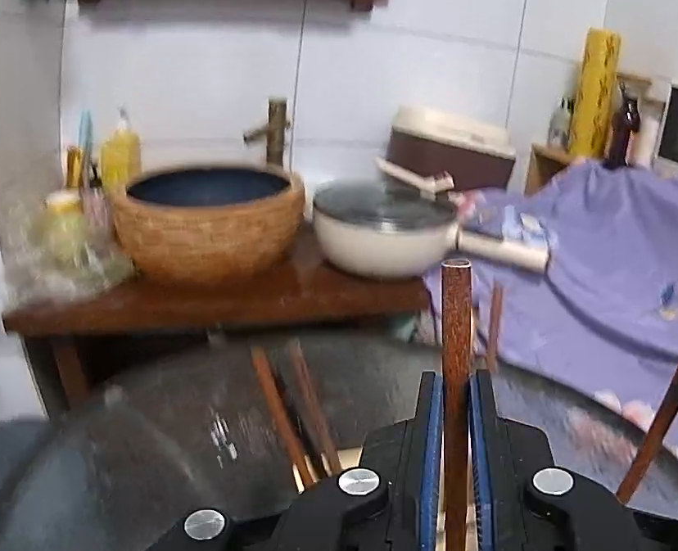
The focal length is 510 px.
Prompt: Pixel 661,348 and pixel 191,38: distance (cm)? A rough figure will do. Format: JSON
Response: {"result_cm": 118}

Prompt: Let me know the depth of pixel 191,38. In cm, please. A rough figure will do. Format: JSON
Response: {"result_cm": 104}

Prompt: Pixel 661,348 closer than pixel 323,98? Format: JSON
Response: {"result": true}

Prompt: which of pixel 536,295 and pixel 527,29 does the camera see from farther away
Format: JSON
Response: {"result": "pixel 527,29"}

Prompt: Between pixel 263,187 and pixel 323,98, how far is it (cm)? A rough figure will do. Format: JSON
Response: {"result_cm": 30}

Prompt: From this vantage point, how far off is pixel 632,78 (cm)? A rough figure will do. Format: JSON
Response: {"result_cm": 106}

